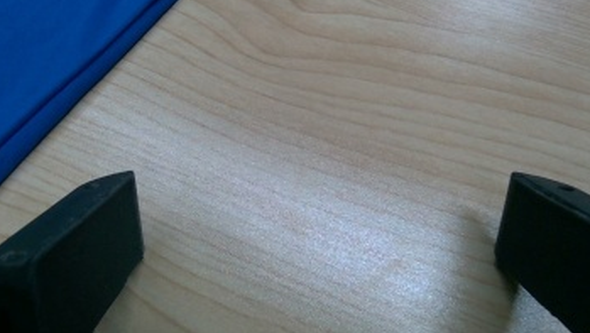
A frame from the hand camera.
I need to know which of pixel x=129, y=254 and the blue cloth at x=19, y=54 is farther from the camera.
The blue cloth at x=19, y=54
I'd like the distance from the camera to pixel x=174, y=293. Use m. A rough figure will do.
0.09 m
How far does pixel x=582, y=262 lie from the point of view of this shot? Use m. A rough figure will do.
0.07 m
